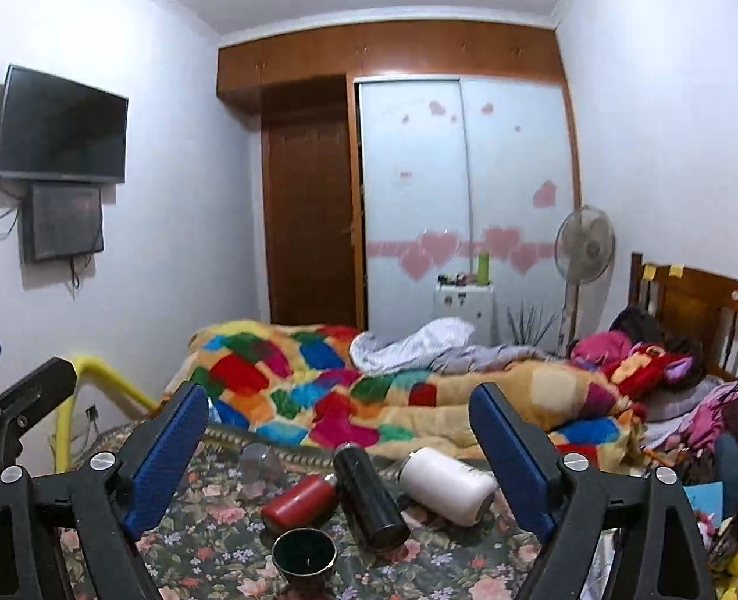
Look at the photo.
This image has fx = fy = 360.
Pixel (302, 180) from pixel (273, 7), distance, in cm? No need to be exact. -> 150
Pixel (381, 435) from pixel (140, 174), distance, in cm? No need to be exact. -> 172
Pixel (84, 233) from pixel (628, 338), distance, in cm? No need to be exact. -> 228
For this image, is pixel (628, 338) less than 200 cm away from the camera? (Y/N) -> Y
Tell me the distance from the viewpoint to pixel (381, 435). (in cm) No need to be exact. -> 85
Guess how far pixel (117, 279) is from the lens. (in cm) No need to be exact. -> 143
